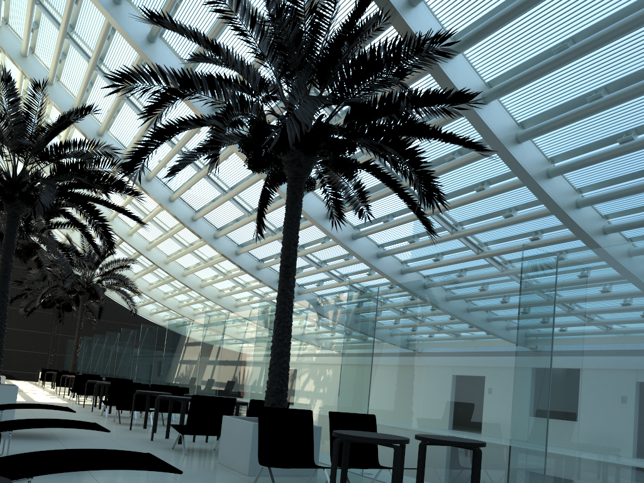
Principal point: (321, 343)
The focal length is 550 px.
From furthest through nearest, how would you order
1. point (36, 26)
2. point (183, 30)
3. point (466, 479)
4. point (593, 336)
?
point (36, 26) → point (183, 30) → point (466, 479) → point (593, 336)

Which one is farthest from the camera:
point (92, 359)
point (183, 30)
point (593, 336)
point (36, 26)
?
point (92, 359)

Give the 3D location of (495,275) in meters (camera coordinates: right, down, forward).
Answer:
(1.89, -0.74, 6.00)

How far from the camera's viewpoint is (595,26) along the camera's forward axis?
7.58 metres

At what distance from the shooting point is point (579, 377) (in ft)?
16.4

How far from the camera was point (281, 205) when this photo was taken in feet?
49.6

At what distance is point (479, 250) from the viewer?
43.9ft

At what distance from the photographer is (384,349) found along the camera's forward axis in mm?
7482

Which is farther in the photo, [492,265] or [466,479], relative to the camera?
[492,265]

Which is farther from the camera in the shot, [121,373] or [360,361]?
[121,373]

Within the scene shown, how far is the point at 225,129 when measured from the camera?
6.29 meters

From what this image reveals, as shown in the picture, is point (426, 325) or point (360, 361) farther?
point (360, 361)

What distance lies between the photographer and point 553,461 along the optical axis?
202 inches

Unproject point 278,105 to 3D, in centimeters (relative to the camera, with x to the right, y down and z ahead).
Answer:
(-92, -509, 1172)

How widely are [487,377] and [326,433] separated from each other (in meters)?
3.22

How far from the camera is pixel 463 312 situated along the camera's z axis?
6.32 metres

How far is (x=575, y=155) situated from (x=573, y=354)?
611cm

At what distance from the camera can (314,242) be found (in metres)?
17.1

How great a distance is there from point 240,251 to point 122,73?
42.5ft

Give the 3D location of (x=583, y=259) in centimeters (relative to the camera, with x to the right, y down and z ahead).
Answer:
(244, -79, 512)

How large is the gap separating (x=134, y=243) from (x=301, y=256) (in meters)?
9.89

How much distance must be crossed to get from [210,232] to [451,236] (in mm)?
9437

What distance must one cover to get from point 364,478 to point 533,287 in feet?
11.5
